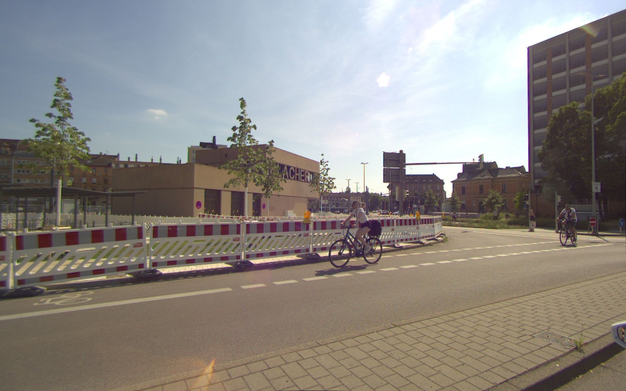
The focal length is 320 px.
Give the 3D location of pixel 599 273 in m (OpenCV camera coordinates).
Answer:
(5.54, 1.42, 6.25)

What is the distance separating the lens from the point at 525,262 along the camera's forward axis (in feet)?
27.0

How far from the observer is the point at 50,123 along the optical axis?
1046cm

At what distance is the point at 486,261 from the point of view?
8525 mm

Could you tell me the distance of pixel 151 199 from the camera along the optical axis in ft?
80.0

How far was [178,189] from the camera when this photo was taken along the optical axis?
23.2 meters

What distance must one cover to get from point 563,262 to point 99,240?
36.6 feet

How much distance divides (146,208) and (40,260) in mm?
16437

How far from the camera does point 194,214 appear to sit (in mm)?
22702

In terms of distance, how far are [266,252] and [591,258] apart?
29.8ft

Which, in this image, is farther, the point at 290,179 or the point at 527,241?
the point at 290,179

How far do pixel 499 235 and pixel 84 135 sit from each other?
20140 millimetres

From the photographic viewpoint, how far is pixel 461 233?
63.0 ft

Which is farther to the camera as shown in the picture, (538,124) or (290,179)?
(538,124)

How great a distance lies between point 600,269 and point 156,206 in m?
25.1

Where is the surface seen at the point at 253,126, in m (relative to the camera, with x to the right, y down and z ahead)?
(-2.61, -2.91, 13.59)

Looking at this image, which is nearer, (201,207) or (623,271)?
(623,271)

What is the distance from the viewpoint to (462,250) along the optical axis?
11.0 m

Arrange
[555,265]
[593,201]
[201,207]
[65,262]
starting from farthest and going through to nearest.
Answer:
[593,201], [201,207], [65,262], [555,265]

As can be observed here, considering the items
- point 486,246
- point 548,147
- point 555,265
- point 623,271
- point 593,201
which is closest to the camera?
point 623,271

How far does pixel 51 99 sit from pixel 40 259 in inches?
205

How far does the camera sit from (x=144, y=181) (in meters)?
24.8

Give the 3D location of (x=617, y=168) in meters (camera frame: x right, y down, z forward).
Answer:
(35.25, -3.28, 37.44)
